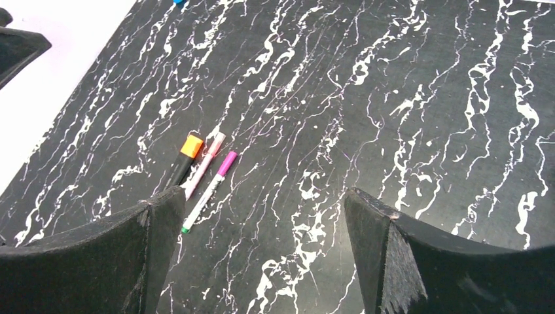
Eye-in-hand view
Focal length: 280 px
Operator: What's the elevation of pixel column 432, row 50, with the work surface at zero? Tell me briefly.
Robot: Its height is 0 millimetres.
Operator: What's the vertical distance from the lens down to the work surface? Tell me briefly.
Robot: The camera is at 384 millimetres.
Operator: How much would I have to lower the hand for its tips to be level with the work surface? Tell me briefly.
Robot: The tips are 245 millimetres up.
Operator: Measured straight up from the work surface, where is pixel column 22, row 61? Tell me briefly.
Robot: It's 258 millimetres up.
